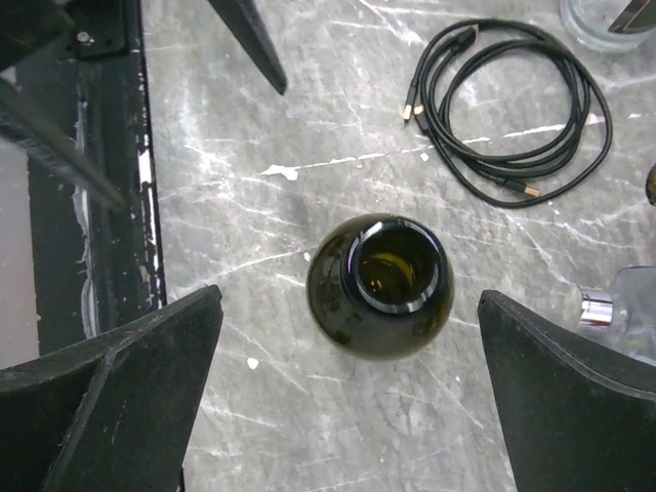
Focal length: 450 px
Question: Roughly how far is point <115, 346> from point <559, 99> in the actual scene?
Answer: 43.2cm

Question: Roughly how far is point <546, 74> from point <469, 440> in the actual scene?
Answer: 34.3cm

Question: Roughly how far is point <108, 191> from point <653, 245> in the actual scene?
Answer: 42.6cm

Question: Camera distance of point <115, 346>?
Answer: 9.6cm

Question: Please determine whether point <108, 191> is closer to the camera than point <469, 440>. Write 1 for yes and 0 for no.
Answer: 1

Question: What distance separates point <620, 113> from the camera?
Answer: 39.3cm

